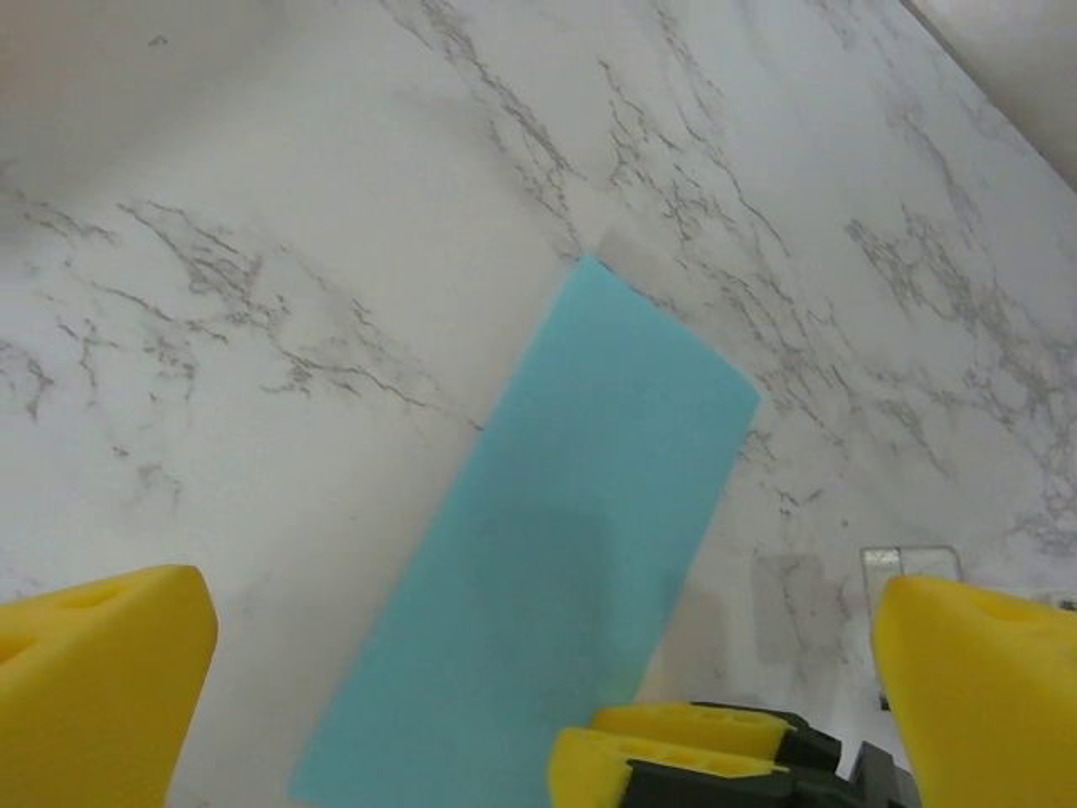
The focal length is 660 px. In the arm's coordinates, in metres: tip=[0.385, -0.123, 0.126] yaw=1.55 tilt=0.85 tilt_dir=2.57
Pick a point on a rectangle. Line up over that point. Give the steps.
Rectangle: pixel (525, 615)
Going straight down, the gripper lands at: (343, 559)
Gap right in the picture ~ 0.061 m
Gap up in the picture ~ -0.019 m
Picture right, in the arm's axes = (cos(yaw), sin(yaw)) = (cos(1.55), sin(1.55)) = (0.021, 1.000)
Picture up, in the arm's axes = (-sin(yaw), cos(yaw)) = (-1.000, 0.021)
Move = gap right * picture right + gap up * picture up = 0.061 * (0.021, 1.000) + (-0.019) * (-1.000, 0.021) = (0.020, 0.061) m
Target = tip + move = (0.385, -0.123) + (0.020, 0.061) = (0.405, -0.062) m
Length of the move = sqrt(0.020**2 + 0.061**2) = 0.064 m
Lined up before moving (within 0.02 m)? 0.064 >= 0.02, so no
